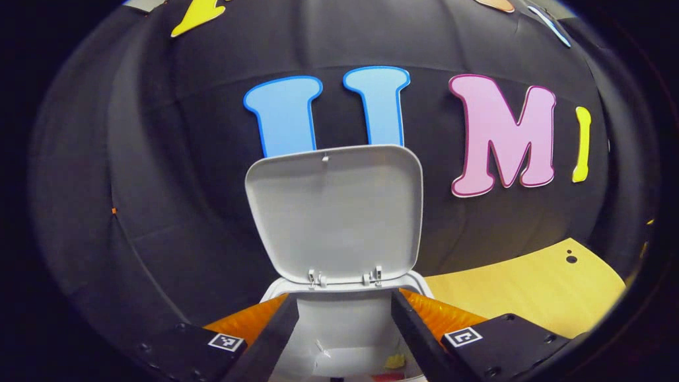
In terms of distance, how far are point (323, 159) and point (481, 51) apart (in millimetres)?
476

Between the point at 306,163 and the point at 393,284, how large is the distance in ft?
0.675

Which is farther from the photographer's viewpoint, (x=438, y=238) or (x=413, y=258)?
(x=438, y=238)

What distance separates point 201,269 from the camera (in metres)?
0.517

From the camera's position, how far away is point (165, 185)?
0.435 m

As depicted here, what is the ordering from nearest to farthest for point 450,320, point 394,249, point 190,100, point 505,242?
point 450,320 → point 394,249 → point 190,100 → point 505,242

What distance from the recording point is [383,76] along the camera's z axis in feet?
1.148

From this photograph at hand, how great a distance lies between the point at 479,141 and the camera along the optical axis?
1.221 ft

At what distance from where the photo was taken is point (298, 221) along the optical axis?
240 mm

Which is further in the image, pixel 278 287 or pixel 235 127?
pixel 235 127

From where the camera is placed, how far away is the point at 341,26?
12.42 inches

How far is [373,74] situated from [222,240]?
23.46 inches

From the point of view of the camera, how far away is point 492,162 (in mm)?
387

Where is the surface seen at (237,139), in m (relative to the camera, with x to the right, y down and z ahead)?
(-0.225, -0.128, 0.415)

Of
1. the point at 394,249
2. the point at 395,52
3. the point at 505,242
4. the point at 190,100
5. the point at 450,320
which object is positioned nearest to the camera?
the point at 450,320

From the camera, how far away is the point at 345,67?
0.350m

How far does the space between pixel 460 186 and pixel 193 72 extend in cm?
72.6

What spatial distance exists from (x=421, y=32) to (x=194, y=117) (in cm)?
56.7

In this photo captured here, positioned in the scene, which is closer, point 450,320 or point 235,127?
point 450,320

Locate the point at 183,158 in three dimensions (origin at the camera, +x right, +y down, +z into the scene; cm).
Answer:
(-40.5, -9.1, 43.6)

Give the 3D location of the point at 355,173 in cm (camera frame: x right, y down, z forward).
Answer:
(1.6, -2.0, 21.5)

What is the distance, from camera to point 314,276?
266 millimetres

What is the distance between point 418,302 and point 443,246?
0.468m
